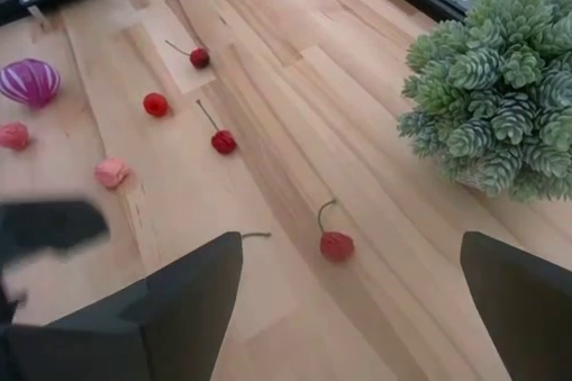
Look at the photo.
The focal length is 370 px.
Along the camera's left-right direction, which way would the bushy plant have to move to get closer to the purple-striped ball: left or right?
[A] right [B] left
B
Nudging the bushy plant sideways with fingers on its right side in the camera's view: toward the gripper or away from the gripper?
[A] away from the gripper [B] toward the gripper
B
If every pixel's x were replaced by width minus x, which side would the purple-striped ball land on, right or left?
[A] right [B] left
A
If the bushy plant were moved to exactly where the purple-striped ball is, would it look smaller in the photo?
[A] no [B] yes
B
